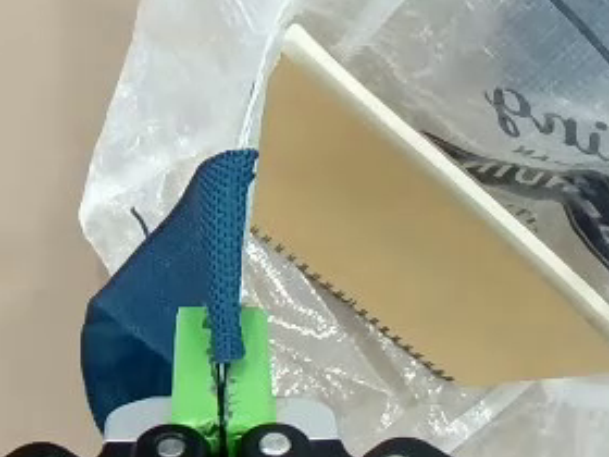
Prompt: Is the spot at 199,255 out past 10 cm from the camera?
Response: yes

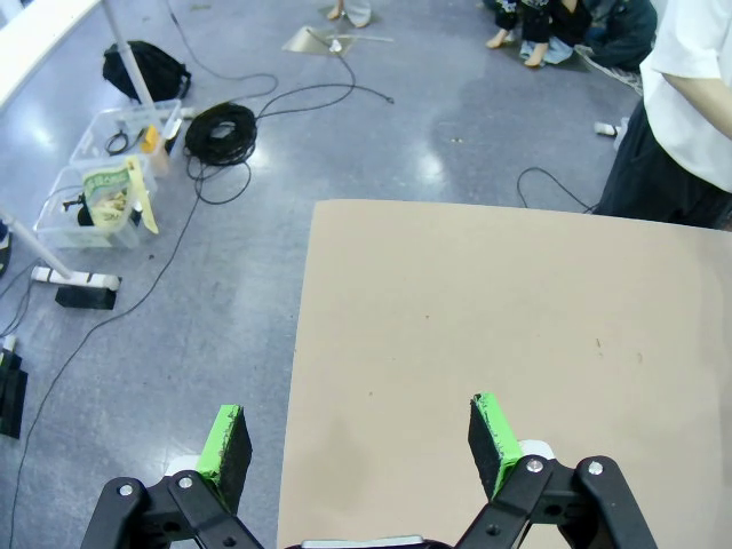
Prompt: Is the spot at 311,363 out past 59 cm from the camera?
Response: no

